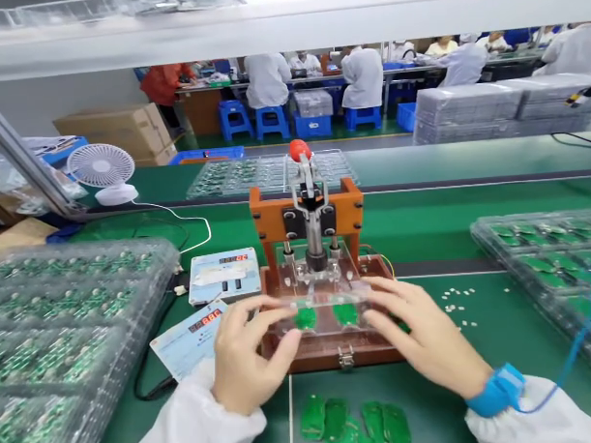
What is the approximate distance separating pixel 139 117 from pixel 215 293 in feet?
6.537

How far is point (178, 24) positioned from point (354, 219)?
1.038ft

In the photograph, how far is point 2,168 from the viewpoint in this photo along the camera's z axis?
784mm

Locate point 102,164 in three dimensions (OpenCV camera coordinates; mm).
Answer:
(-524, -205, 793)

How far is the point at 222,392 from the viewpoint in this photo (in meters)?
0.321

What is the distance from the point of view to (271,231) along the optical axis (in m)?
0.351

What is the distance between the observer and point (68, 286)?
516 mm

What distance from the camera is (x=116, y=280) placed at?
516 mm

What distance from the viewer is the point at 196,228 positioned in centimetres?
73.9

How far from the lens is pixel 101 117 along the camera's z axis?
1.836 meters

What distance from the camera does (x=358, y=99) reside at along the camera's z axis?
3259mm

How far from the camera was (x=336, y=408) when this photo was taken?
374mm

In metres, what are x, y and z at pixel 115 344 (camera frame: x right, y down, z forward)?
(-0.236, 0.212, 0.416)

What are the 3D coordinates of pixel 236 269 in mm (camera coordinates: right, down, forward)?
(-103, 110, 546)
